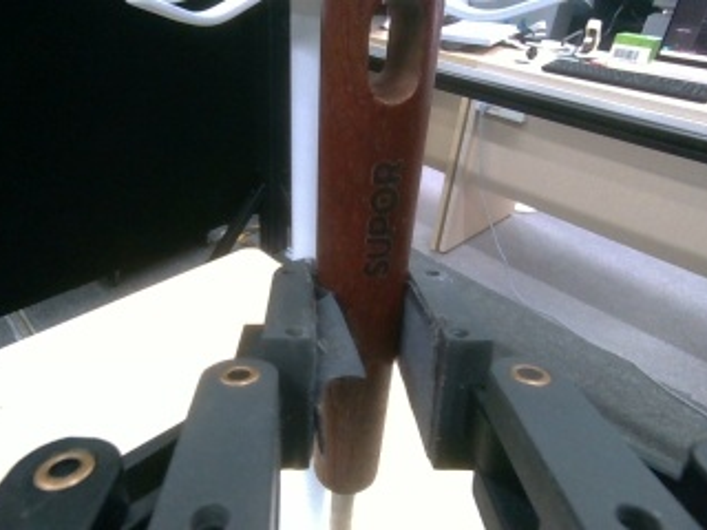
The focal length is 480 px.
Prompt: What depth would a depth sensor at the camera report for the reddish wooden handle at (x=374, y=221)?
Response: 8.7 centimetres

Prompt: Guess how far pixel (x=515, y=336) is from the lens.
Response: 151.9 centimetres

Prompt: Who's farther from the camera here, pixel (x=579, y=162) or pixel (x=454, y=347)?
Response: Pixel (x=579, y=162)

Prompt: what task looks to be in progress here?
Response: Gripping a utensil by its handle

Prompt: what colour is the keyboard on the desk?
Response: The keyboard is black.

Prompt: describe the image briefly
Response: A dark gripper holds an upright wooden handle marked SUPOR above a bright white surface, with a cluttered office desk in the background.

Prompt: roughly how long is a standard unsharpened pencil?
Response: A standard unsharpened pencil is about 19 cm long.

Prompt: What's the depth to pixel (x=434, y=217)?
Response: 196.8 centimetres

